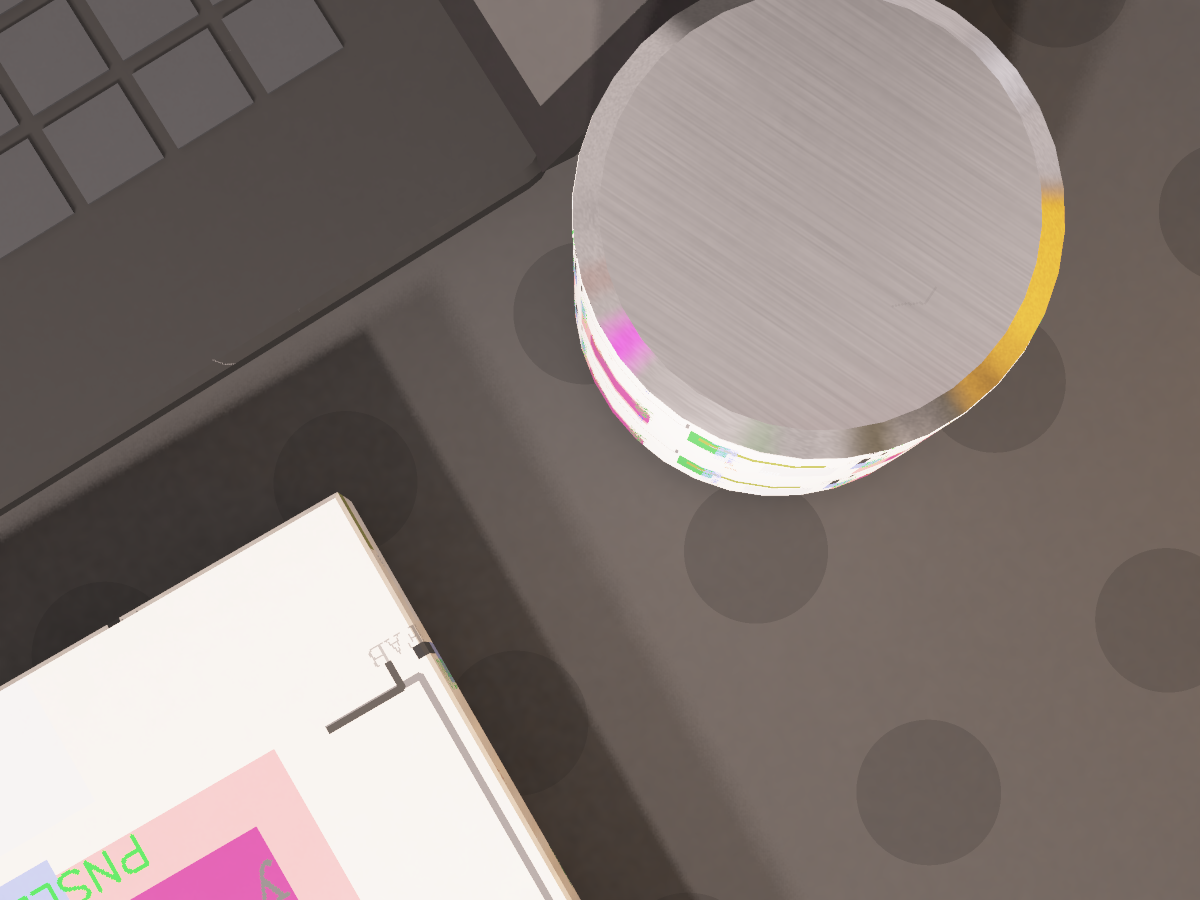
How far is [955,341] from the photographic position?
0.46 metres

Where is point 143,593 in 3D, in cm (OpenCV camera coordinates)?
(-8.3, 2.6, 56.4)

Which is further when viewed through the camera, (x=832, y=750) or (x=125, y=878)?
(x=832, y=750)

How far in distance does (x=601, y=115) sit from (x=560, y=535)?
0.402 ft

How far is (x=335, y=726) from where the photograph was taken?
529mm

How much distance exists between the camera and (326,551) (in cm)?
53.1

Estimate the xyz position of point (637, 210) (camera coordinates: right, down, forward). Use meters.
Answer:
(0.006, -0.036, 0.459)

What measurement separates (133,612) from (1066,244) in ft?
0.60

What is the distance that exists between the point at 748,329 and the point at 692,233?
17 mm

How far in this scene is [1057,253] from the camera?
462 millimetres

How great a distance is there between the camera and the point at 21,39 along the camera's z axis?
558mm

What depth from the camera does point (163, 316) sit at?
0.56 m

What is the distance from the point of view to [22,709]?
1.736 feet

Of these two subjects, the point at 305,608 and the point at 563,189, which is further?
the point at 563,189

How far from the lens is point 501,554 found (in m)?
0.56

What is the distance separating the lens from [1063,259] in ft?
1.87

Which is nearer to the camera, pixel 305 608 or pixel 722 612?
pixel 305 608

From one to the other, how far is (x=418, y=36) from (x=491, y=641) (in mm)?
111

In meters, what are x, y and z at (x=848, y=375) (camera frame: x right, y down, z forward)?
(0.037, -0.011, 0.457)

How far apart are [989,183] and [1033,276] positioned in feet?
0.05

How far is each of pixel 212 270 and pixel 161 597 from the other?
0.208 ft
